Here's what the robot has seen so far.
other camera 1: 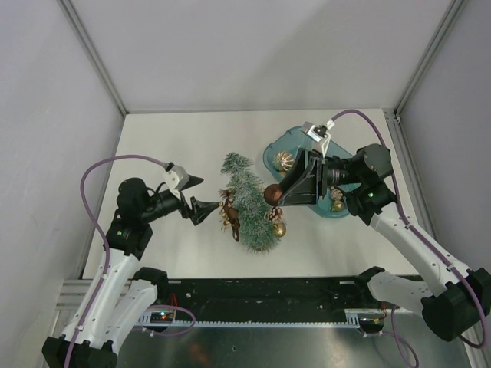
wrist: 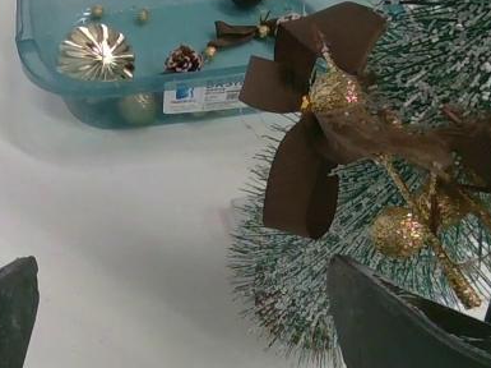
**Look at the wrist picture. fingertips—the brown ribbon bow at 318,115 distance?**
5.9 cm

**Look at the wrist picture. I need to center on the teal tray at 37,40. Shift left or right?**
left

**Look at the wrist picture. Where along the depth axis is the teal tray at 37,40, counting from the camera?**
46.7 cm

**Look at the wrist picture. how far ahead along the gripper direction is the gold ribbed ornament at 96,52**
33.0 cm

